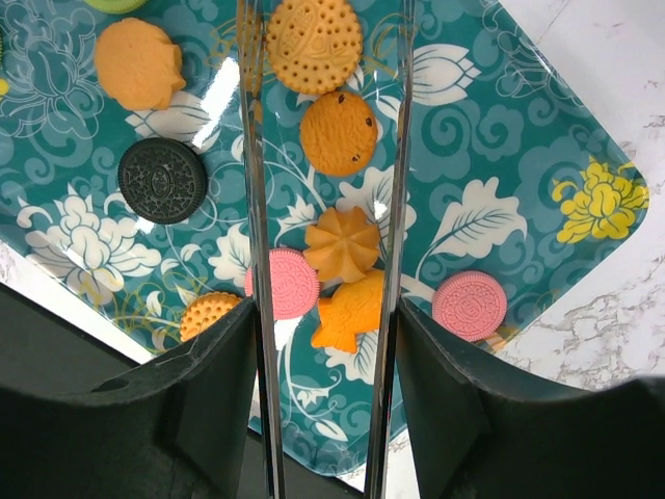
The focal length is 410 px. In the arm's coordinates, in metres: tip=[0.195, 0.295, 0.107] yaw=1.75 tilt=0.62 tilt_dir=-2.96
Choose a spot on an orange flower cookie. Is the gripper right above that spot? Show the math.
Orange flower cookie: pixel (343, 243)
Where the gripper would land: (326, 257)
Offset right in the picture ≈ 0.008 m
Offset up in the picture ≈ 0.007 m
Picture right, in the arm's axes = (cos(yaw), sin(yaw)) = (cos(1.75), sin(1.75)) = (-0.178, 0.984)
Picture up, in the arm's axes = (-sin(yaw), cos(yaw)) = (-0.984, -0.178)
Move = offset right × picture right + offset up × picture up = 0.008 × (-0.178, 0.984) + 0.007 × (-0.984, -0.178) = (-0.008, 0.007) m
Target = tip + move = (0.195, 0.295) + (-0.008, 0.007) = (0.187, 0.302) m
Distance to move = √((-0.008)² + 0.007²) = 0.011 m
Lined up (within 0.02 m)? 0.011 < 0.02, so yes
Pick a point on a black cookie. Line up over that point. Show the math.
Black cookie: pixel (162, 181)
Where the gripper would land: (326, 257)
Offset right in the picture ≈ -0.086 m
Offset up in the picture ≈ 0.040 m
Picture right, in the arm's axes = (cos(yaw), sin(yaw)) = (cos(1.75), sin(1.75)) = (-0.178, 0.984)
Picture up, in the arm's axes = (-sin(yaw), cos(yaw)) = (-0.984, -0.178)
Move = offset right × picture right + offset up × picture up = -0.086 × (-0.178, 0.984) + 0.040 × (-0.984, -0.178) = (-0.024, -0.092) m
Target = tip + move = (0.195, 0.295) + (-0.024, -0.092) = (0.171, 0.203) m
Distance to move = √((-0.024)² + (-0.092)²) = 0.095 m
Lined up before the move (within 0.02 m)? 0.095 ≥ 0.02, so no
